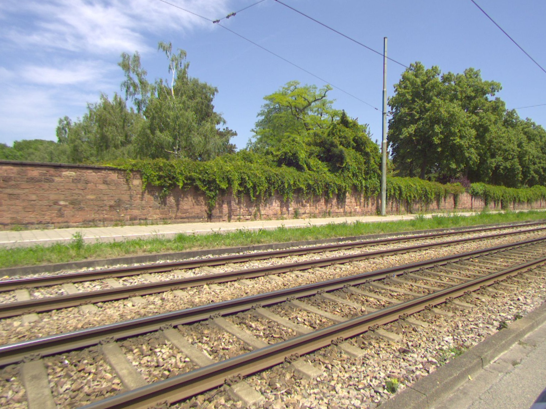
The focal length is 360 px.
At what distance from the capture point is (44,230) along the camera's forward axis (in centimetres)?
1145

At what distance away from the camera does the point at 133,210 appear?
13.5m

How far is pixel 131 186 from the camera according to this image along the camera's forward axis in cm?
1343

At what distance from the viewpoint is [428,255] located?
9.54 m

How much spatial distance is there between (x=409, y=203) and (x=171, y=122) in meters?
19.6

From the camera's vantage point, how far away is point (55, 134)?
7574cm

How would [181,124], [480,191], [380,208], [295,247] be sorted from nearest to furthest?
[295,247]
[380,208]
[181,124]
[480,191]

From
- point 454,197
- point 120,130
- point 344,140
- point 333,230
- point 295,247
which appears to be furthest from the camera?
point 120,130

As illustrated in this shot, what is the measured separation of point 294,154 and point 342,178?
3487 mm

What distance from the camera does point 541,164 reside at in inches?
2352

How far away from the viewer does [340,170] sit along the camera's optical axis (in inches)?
830

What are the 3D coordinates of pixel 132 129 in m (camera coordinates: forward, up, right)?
(34.95, 7.05, -13.72)

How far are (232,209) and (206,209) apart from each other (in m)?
1.26

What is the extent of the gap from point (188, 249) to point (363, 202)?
16239 millimetres

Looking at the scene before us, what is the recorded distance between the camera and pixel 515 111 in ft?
171

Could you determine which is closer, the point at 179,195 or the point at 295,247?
the point at 295,247

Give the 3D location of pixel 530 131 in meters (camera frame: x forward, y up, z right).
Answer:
(59.28, 11.95, 44.02)

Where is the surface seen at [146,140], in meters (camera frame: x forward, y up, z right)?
(29.21, 4.99, -10.27)

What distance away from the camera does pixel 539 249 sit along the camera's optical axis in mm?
11307

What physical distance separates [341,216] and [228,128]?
40.1 m

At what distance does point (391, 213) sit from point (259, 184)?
40.6 feet

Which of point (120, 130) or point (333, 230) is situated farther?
point (120, 130)

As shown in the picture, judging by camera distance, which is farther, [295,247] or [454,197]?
[454,197]
